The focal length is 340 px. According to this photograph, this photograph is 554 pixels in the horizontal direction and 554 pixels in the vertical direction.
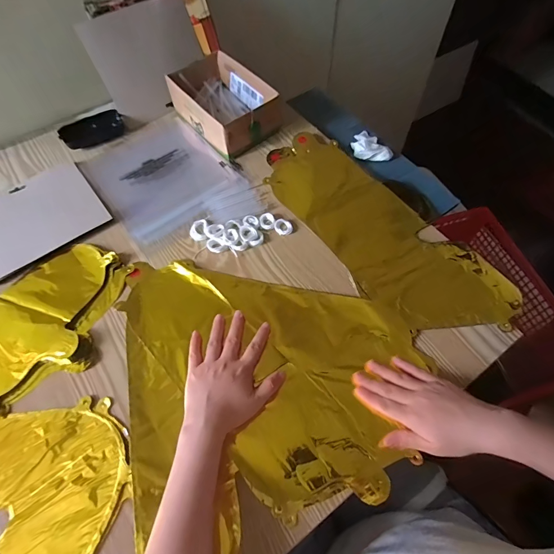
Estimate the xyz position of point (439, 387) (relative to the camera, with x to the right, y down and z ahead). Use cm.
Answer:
(19.1, 13.0, 38.5)

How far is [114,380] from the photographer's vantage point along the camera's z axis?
1.441 ft

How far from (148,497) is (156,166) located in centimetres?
51.8

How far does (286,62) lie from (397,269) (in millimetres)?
692

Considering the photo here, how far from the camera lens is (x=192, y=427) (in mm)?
363

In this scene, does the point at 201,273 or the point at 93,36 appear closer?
the point at 201,273

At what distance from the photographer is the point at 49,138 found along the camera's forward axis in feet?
2.177

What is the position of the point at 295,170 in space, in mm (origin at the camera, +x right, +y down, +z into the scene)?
(34, -185, 603)

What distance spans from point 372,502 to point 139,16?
0.828 metres

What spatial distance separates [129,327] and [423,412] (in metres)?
0.390

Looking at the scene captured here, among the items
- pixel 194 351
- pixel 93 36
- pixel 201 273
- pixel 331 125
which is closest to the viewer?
pixel 194 351

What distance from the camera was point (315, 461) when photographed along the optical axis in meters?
0.384

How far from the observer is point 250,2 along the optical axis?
31.49 inches

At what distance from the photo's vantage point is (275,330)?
459 millimetres

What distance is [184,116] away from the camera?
0.672 meters

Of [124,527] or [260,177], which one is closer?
[124,527]

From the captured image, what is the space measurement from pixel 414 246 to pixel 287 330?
238 mm

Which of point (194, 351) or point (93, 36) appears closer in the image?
point (194, 351)

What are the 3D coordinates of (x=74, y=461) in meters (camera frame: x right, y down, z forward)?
(-0.232, 0.214, 0.391)

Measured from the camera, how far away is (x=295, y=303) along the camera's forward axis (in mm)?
478

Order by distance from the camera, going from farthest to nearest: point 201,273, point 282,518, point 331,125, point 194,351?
1. point 331,125
2. point 201,273
3. point 194,351
4. point 282,518

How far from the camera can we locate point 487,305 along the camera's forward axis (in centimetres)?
46.6

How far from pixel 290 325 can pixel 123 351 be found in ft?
0.744
